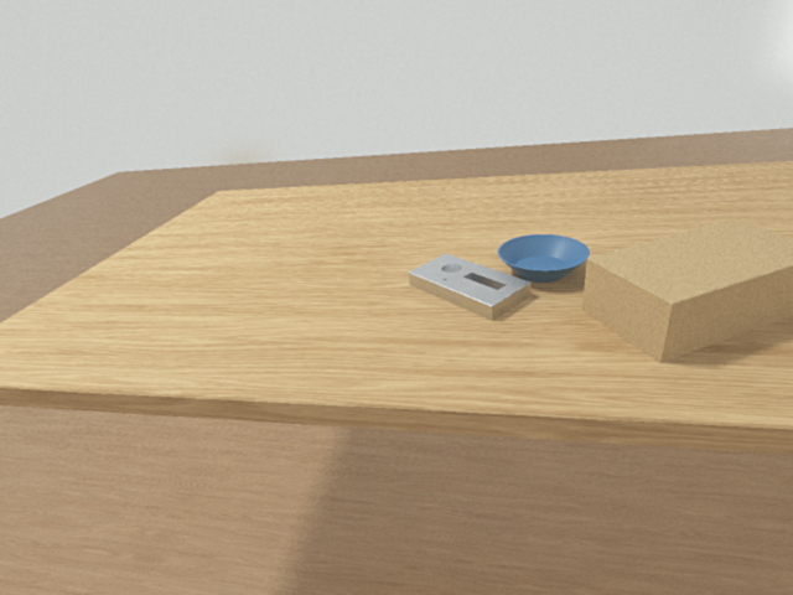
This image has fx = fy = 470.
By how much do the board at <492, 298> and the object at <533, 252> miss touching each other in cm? 1.0 centimetres
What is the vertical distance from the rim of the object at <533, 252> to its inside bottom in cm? 2.2 centimetres
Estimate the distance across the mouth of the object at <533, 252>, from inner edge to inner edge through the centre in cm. 10.5 centimetres
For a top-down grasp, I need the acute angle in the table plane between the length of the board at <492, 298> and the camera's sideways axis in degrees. 49 degrees
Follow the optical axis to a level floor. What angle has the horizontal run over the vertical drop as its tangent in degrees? 61 degrees
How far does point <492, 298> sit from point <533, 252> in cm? 14.6 centimetres
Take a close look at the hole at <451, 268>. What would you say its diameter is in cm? 2.5 centimetres
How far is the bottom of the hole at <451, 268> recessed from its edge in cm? 0.5 centimetres
